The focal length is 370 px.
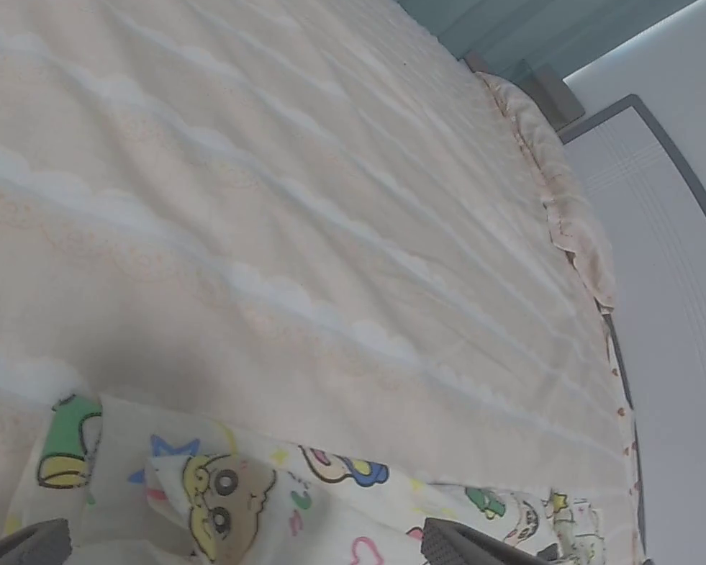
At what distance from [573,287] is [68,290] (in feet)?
2.979

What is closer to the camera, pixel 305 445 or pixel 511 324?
pixel 305 445

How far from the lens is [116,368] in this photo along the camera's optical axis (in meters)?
0.106

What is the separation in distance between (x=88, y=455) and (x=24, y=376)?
34 mm

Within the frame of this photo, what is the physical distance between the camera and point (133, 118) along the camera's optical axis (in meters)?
0.160

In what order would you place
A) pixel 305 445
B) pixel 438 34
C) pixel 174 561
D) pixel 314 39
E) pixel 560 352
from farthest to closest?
pixel 438 34 > pixel 560 352 > pixel 314 39 > pixel 305 445 > pixel 174 561

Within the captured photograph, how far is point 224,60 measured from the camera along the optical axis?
236mm

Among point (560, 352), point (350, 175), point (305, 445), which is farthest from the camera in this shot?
point (560, 352)

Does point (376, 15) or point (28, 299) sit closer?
point (28, 299)

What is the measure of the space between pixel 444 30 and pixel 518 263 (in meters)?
1.288

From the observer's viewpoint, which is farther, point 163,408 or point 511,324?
point 511,324

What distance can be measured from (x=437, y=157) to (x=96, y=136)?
37.6 centimetres

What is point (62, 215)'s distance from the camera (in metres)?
0.115

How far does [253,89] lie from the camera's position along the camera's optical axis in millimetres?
243

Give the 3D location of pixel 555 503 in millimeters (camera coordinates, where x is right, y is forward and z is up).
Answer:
(225, 341, -214)

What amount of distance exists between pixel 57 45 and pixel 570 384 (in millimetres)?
657

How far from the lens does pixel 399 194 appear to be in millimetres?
321

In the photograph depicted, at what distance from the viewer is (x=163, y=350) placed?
4.74 inches

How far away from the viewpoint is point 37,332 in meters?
0.092

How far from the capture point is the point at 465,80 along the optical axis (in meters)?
0.987

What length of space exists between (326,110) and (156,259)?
21.8 centimetres

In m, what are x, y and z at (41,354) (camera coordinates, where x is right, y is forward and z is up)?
(-0.099, 0.091, -0.020)

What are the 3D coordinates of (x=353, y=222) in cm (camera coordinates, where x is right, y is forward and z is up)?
(0.1, 25.1, 3.9)
